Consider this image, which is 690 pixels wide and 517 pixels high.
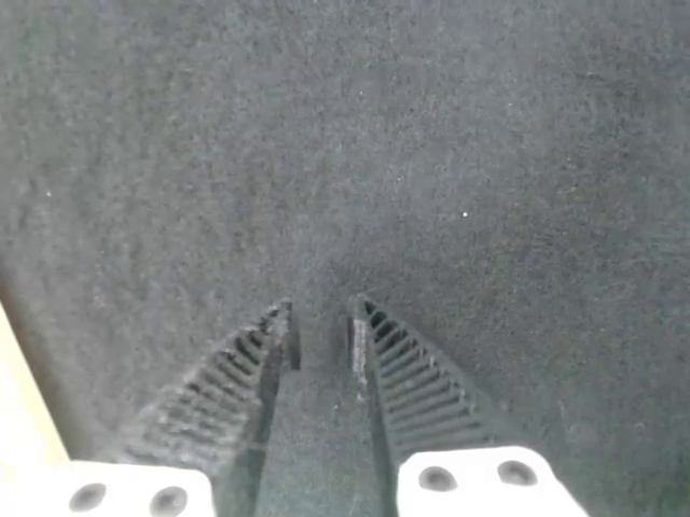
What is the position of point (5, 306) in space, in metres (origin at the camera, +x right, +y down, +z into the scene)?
(-0.100, 0.014, 0.139)

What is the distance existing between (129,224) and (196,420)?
0.074 meters

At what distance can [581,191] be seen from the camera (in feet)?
0.465

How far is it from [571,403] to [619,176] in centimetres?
6.8

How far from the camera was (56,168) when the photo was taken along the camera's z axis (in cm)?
13.9

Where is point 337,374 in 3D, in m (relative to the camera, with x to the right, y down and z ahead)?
(-0.006, 0.034, 0.141)

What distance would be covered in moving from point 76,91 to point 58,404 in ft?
0.294

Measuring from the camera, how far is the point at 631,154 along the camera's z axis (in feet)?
0.465

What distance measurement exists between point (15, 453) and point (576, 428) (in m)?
0.160

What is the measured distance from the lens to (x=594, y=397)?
143mm

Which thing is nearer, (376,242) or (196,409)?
(196,409)

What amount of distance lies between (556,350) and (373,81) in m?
0.095

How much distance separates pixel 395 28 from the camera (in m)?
0.140

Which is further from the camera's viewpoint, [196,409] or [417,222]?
[417,222]

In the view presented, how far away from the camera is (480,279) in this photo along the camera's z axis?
5.57 inches

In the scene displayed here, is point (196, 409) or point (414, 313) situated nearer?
point (196, 409)

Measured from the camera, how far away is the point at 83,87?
5.45 inches

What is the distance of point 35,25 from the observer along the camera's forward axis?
0.138m

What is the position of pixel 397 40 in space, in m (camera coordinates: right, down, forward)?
(0.011, -0.063, 0.140)

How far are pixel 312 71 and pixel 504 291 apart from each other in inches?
3.32

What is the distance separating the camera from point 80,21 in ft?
0.453
